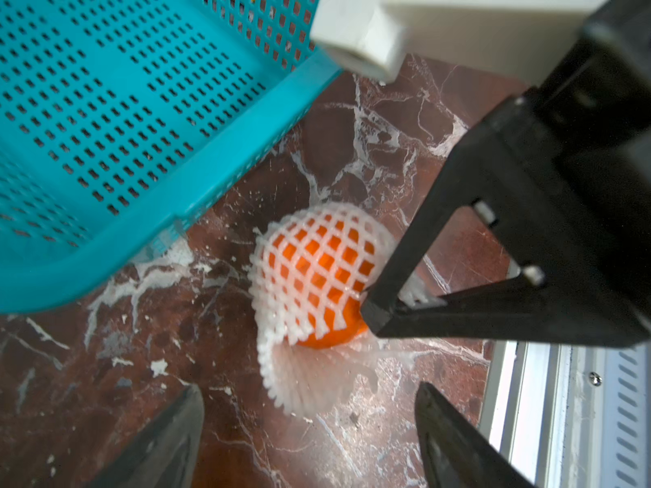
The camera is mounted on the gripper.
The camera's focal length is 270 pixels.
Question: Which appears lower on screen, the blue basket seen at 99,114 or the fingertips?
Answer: The fingertips

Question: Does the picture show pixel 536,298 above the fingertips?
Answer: Yes

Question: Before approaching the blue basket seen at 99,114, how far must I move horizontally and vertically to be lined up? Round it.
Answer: Left 17 centimeters / up 8 centimeters

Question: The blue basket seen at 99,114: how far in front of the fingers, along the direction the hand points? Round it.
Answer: Approximately 18 centimeters

